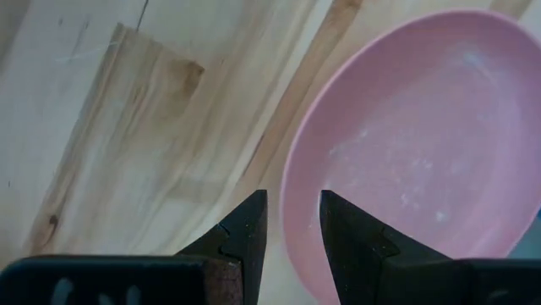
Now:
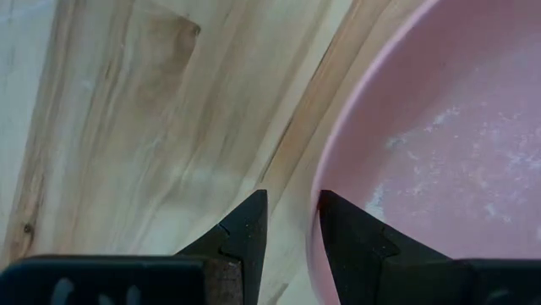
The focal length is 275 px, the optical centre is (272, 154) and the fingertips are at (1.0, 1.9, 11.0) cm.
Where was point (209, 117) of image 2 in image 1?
[206, 130]
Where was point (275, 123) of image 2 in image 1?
[253, 135]
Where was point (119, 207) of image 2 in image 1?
[132, 199]
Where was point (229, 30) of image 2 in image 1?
[223, 72]
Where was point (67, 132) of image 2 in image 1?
[99, 139]
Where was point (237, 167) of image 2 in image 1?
[225, 168]
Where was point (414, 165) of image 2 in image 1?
[349, 166]
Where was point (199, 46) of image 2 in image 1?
[202, 81]
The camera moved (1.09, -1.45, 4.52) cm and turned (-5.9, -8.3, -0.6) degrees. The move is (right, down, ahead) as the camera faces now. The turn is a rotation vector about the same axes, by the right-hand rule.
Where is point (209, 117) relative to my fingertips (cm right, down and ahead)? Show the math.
In image 1: (206, 130)
Lens distortion: small
Corrected for the turn = (206, 130) rotated by (5.9, 8.3, 0.6) degrees = (247, 101)
Parallax in x = 247 - 209 = 38 px
Pixels from centre = 247 - 272 = -25 px
Depth = (focal length * move right - pixels from centre * move ahead) / parallax = (275 * 1.09 - (-25) * 4.52) / 38 = (299.75 - (-113)) / 38 = 412.75 / 38 = 10.9 cm
Right of the camera = (x - centre x) * depth / focal length = (209 - 272) * 10.9 / 275 = -2.5 cm
Down from the camera = (y - centre y) * depth / focal length = (117 - 154) * 10.9 / 275 = -1.5 cm
From the fingertips = (right, down, depth) - fingertips = (-2.5, -1.5, 10.9) - (1.0, 1.9, 11.0) = (-3.5, -3.4, -0.1) cm
Is that point where the fingertips would close? no
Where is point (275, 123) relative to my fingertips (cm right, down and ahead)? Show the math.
In image 1: (253, 135)
Lens distortion: small, but the shift is too small to rely on once the turn is undone
Estimated depth ~ 11.5 cm
Right of the camera = (x - centre x) * depth / focal length = (275 - 272) * 11.5 / 275 = 0.1 cm
Down from the camera = (y - centre y) * depth / focal length = (123 - 154) * 11.5 / 275 = -1.3 cm
From the fingertips = (right, down, depth) - fingertips = (0.1, -1.3, 11.5) - (1.0, 1.9, 11.0) = (-0.9, -3.2, 0.5) cm
Is that point where the fingertips would close? no
